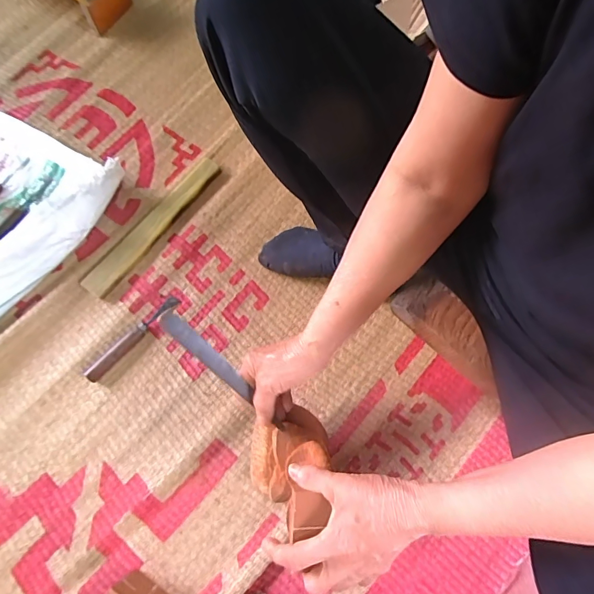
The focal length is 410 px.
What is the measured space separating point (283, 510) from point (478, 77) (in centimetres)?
52.7

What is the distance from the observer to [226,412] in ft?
1.896

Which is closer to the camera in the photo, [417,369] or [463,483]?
[463,483]

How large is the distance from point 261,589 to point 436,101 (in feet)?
1.848

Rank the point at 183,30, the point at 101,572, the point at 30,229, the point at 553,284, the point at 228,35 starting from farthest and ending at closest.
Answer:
the point at 183,30 → the point at 30,229 → the point at 101,572 → the point at 228,35 → the point at 553,284

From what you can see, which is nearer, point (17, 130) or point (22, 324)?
point (22, 324)

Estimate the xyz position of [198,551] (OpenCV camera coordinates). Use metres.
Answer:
(-0.126, 0.328, 0.528)

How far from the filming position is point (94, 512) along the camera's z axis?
1.789ft

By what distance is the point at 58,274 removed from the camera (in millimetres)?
639

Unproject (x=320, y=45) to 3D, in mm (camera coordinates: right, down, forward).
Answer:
(19, -205, 336)

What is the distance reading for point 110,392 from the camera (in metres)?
0.588

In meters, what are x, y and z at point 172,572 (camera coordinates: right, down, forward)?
(-0.158, 0.348, 0.519)

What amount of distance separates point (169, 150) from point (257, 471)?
534 millimetres

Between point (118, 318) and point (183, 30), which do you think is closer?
point (118, 318)

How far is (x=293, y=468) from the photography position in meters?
0.399

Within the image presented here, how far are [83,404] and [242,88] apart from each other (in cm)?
48.3

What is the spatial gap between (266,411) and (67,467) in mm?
308

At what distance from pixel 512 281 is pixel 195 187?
50.2 centimetres

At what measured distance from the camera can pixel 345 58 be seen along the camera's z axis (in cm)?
34.1

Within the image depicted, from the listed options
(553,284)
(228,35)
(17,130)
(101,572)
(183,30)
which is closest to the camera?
(553,284)

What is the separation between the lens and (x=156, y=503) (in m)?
0.546

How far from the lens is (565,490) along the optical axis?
30.6 centimetres

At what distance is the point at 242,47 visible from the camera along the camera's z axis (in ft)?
1.059
